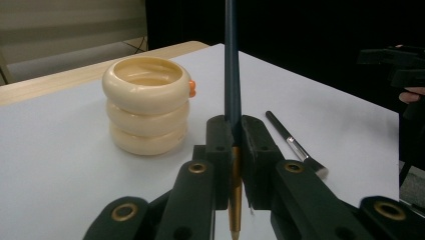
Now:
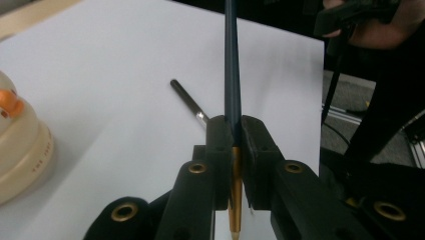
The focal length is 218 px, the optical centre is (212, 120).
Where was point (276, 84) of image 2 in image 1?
[354, 134]
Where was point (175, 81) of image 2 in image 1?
[270, 112]
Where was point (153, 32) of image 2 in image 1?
[251, 77]
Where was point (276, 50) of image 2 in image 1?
[352, 110]
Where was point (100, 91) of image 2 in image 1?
[213, 107]
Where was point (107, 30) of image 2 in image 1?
[217, 70]
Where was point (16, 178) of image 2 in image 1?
[169, 140]
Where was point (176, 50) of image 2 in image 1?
[269, 93]
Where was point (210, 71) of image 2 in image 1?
[296, 112]
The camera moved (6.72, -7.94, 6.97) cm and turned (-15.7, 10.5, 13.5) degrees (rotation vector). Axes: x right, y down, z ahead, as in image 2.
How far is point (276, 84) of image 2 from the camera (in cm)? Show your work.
Match in image 1: (354, 134)
Lens distortion: small
With the camera's turn undone = (354, 134) rotated by (15.7, -10.5, -13.5) degrees = (300, 48)
Disparity in y = 48 - 84 = -36 px
Pixels from centre = 48 - 120 = -72 px
Depth = (focal length * move down - pixels from centre * move ahead) / disparity = (218 * (-7.94) - (-72) * 6.97) / (-36) = (-1730.92 - (-501.84)) / (-36) = -1229.08 / (-36) = 34.1 cm
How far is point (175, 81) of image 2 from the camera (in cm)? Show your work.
Match in image 1: (270, 112)
Lens distortion: small
With the camera's turn undone = (270, 112) rotated by (15.7, -10.5, -13.5) degrees = (220, 42)
Disparity in x = 220 - 175 = 45 px
Pixels from centre = 220 - 212 = 8 px
Depth = (focal length * move right - pixels from centre * move ahead) / disparity = (218 * 6.72 - 8 * 6.97) / 45 = (1464.96 - 55.76) / 45 = 1409.2 / 45 = 31.3 cm
